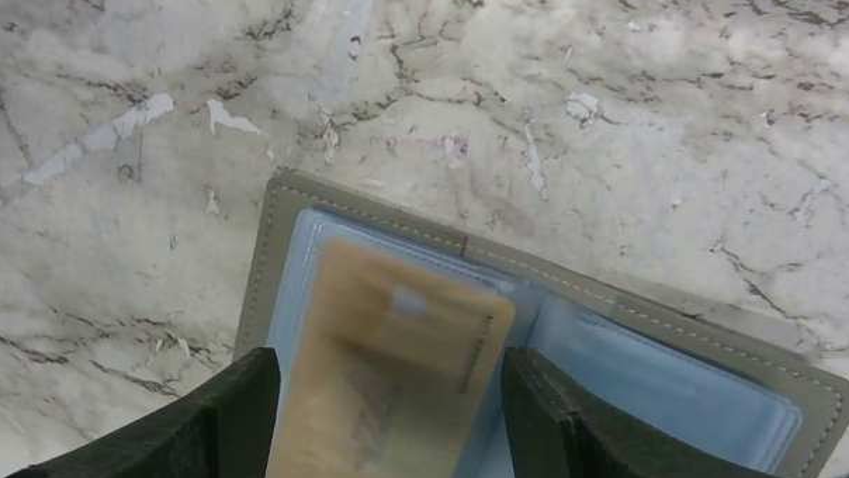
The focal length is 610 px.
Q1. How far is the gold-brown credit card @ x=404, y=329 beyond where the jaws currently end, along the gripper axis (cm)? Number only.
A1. 1.6

